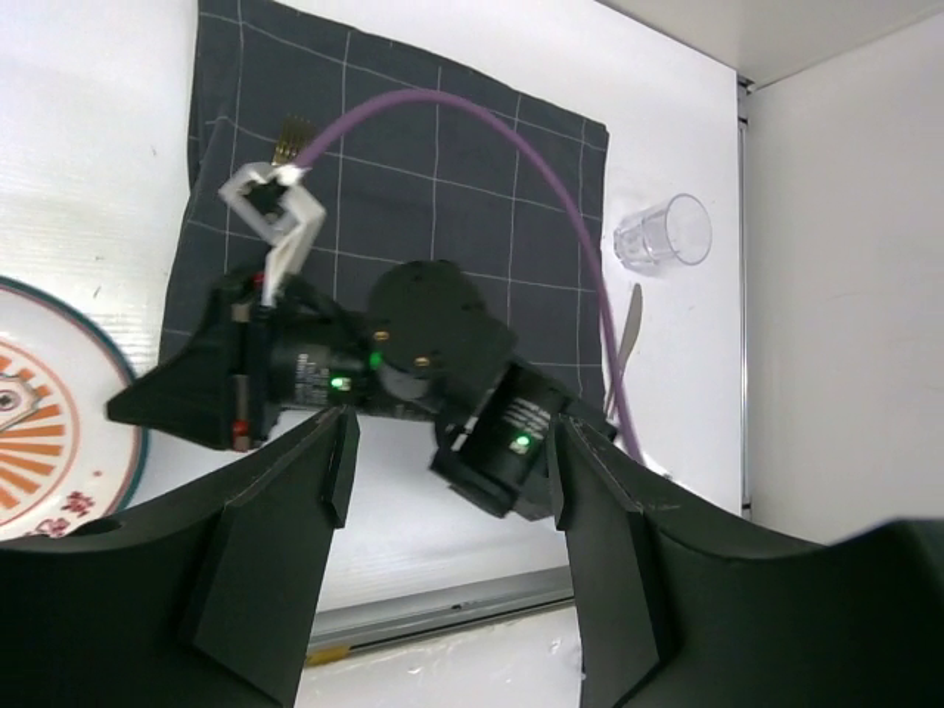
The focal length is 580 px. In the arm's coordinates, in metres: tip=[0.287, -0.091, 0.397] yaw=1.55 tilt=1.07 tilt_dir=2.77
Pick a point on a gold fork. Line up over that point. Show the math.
Gold fork: at (297, 133)
Spot straight below the gripper: (263, 414)
Offset right in the picture ≈ 0.055 m
Offset up in the picture ≈ 0.246 m
Picture right, in the arm's axes = (cos(yaw), sin(yaw)) = (cos(1.55), sin(1.55)) = (0.021, 1.000)
Picture up, in the arm's axes = (-sin(yaw), cos(yaw)) = (-1.000, 0.021)
Move = offset right · picture right + offset up · picture up = 0.055 · (0.021, 1.000) + 0.246 · (-1.000, 0.021) = (-0.245, 0.060) m
Target = tip + move = (0.287, -0.091) + (-0.245, 0.060) = (0.042, -0.031) m
Distance to move = √((-0.245)² + 0.060²) = 0.252 m
Lined up to begin with (within 0.02 m)? 0.252 ≥ 0.02, so no
